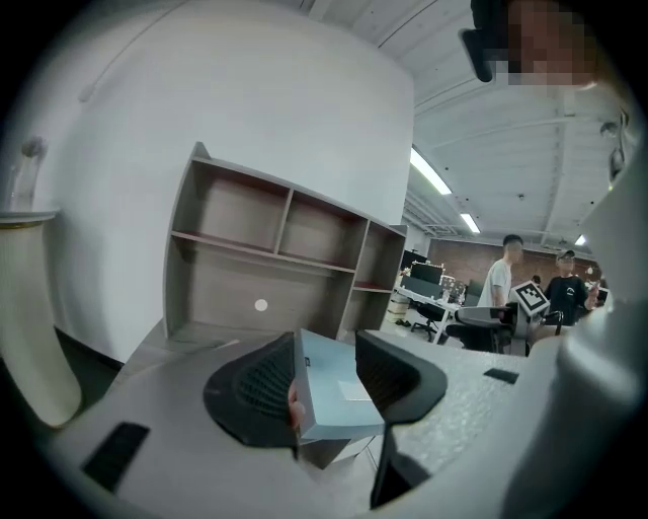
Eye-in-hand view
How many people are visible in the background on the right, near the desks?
At least two
Given the point at column 212, row 247 and the point at column 397, row 187, return the one farther from the camera.
the point at column 397, row 187
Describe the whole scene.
A black two-jawed gripper is around a light blue box above a pale grey surface, with fingertips visible at the box's side. Behind it is an empty shelf unit with several compartments against a white wall. To the right is an open office area with desks, chairs, monitors and people under strip lights.
Need the camera-distance difference: the point at column 386, row 274 minus the point at column 313, row 166.
16.8 centimeters
How far away does the spot located at column 334, row 390 sit from the point where this was shot?
27.8 centimeters
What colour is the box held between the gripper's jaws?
Light blue
